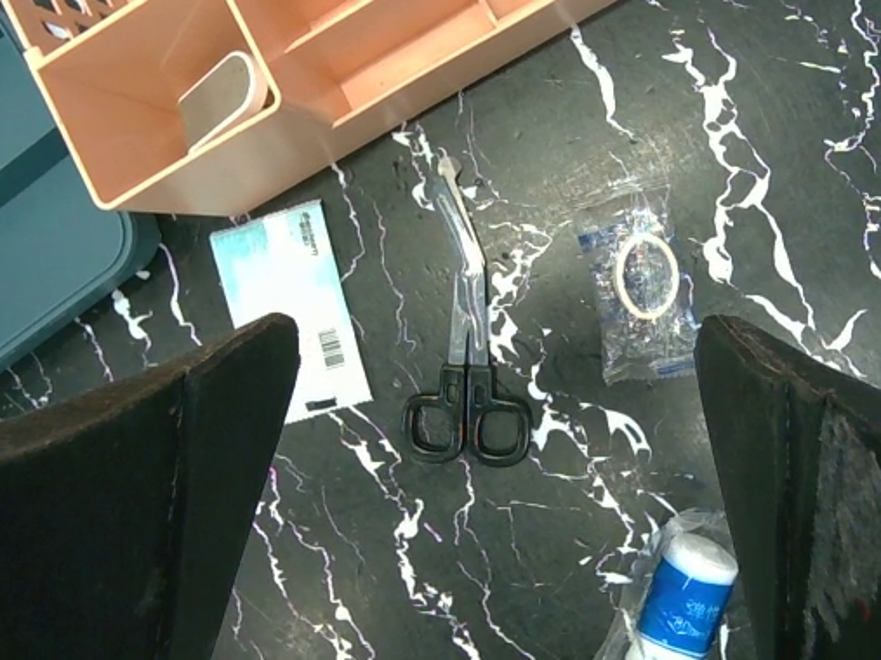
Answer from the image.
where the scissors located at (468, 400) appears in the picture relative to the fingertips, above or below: Below
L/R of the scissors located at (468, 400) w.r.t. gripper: Left
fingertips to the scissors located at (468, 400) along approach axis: 7.0 cm
